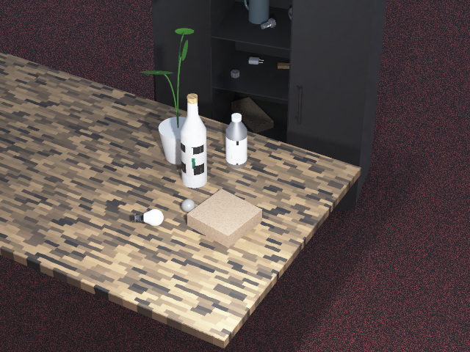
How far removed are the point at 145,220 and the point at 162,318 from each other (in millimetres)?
362

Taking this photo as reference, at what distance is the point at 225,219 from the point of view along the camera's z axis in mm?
2957

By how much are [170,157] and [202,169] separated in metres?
0.154

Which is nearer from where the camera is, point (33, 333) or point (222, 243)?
point (222, 243)

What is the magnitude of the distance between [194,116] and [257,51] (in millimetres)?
1335

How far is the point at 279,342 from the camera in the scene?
3.628 metres

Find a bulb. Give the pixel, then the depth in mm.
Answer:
(150, 217), 2973 mm

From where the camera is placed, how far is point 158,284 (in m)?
2.809

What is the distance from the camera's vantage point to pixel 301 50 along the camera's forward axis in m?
3.687

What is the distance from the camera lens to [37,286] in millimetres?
3848

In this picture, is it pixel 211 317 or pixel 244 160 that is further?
pixel 244 160

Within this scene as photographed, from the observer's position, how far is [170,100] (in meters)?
3.917

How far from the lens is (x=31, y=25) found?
5.404 metres

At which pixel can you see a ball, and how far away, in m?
[188, 205], 3.026 m

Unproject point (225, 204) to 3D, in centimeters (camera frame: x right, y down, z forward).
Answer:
(-2.6, 8.1, 301.2)

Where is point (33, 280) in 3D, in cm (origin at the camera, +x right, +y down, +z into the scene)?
(-74.2, 38.5, 387.3)

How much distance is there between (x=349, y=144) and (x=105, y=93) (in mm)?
991

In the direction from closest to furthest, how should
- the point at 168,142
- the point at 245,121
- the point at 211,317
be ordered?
the point at 211,317 → the point at 168,142 → the point at 245,121

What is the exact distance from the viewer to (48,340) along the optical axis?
3.631m
